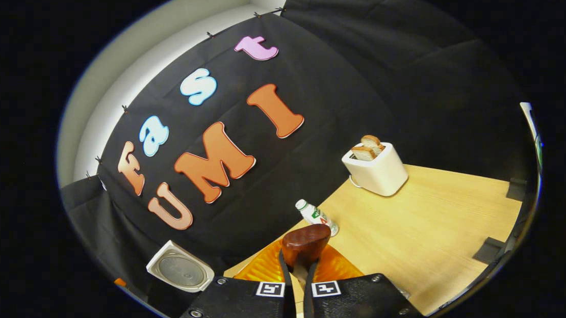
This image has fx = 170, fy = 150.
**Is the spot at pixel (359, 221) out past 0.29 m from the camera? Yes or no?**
Yes

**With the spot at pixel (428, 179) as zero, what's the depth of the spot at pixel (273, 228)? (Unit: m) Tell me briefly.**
0.453 m farther.

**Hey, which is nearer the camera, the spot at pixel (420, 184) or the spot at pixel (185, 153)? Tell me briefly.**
The spot at pixel (420, 184) is in front.

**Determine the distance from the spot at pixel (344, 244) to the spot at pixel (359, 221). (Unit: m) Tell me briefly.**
I get 0.096 m.

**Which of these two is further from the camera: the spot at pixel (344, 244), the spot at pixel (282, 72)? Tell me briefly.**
The spot at pixel (282, 72) is the more distant one.

